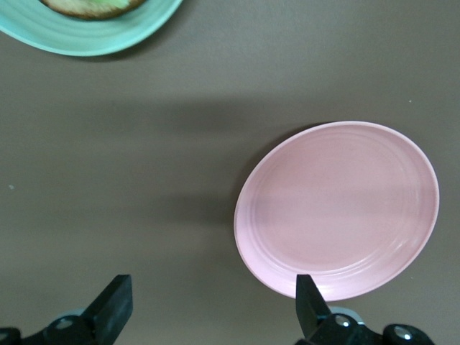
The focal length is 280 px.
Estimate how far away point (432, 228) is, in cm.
27.6
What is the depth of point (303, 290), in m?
0.133
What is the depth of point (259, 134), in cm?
26.6
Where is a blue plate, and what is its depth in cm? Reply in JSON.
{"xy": [27, 21], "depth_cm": 22.2}
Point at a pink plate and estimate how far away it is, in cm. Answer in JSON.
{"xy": [338, 208], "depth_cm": 29.3}
